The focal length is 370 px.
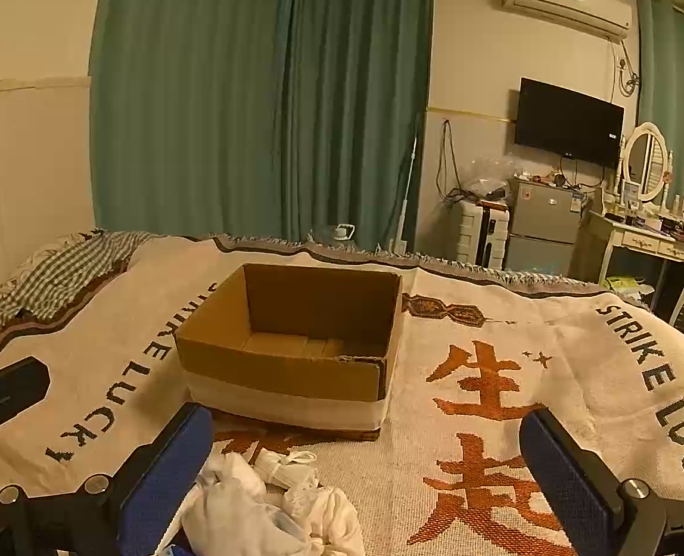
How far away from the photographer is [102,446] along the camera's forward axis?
0.32 meters

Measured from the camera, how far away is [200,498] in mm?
203

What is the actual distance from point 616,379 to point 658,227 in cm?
201.0

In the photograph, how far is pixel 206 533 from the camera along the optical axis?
0.18 metres

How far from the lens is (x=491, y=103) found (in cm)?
192.7

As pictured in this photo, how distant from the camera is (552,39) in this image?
166.4 centimetres

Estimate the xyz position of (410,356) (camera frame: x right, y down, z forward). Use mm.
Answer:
(93, 107, 487)

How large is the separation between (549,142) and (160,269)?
215.4 centimetres

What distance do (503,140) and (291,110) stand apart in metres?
1.34

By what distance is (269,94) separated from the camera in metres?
2.04

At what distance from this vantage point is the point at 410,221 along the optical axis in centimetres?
230.4

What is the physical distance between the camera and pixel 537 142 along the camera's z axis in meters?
1.89

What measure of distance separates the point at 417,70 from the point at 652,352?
2.18 m

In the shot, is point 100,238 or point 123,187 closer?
point 100,238

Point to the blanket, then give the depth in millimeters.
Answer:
(593,397), 354 millimeters

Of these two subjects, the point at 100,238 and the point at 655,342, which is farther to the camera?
the point at 100,238

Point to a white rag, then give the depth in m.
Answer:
(333, 539), 0.205 m

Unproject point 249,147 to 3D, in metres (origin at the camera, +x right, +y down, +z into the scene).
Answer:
(-0.517, -0.727, 1.917)
